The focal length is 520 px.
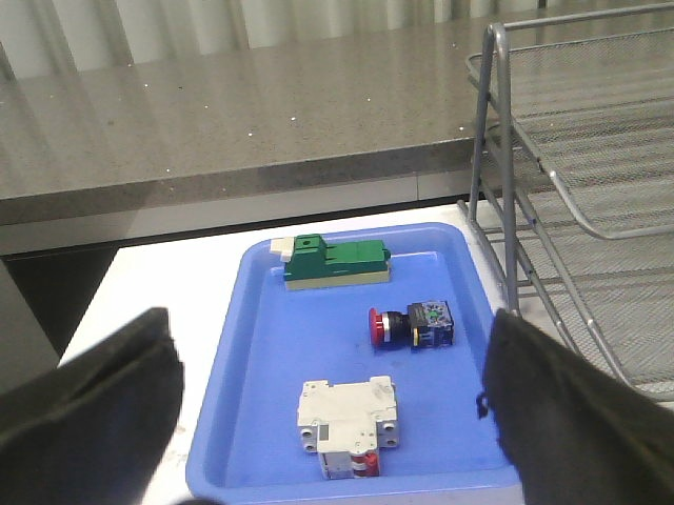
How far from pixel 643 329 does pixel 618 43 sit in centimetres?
33.5

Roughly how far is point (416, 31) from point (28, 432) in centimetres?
118.2

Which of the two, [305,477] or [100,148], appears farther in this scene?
[100,148]

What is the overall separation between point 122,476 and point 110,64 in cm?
130.9

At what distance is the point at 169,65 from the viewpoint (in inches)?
45.33

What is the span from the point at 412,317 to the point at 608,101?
12.10 inches

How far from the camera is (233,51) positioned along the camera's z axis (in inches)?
47.06

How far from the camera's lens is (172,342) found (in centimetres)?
9.9

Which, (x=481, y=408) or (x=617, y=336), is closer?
(x=481, y=408)

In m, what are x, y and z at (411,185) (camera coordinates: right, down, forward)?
(0.099, -0.059, 0.694)

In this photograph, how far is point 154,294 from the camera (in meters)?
0.623

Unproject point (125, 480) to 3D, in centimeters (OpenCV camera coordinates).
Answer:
(-3.5, 4.2, 8.7)

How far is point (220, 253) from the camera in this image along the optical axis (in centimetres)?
68.0

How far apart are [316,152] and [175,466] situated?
0.401m

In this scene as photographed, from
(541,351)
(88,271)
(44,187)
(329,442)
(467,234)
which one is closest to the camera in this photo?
(541,351)

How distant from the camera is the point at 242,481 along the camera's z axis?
404mm

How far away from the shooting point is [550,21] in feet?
1.397

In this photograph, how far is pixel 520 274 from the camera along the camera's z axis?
55.1 cm

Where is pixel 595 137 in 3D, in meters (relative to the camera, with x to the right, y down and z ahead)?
(0.239, -0.085, 0.482)

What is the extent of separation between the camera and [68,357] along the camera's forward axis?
55.5 cm

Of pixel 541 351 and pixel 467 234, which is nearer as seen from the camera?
pixel 541 351

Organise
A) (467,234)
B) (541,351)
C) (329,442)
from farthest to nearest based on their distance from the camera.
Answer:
(467,234) > (329,442) > (541,351)

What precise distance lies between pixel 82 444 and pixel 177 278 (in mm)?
593
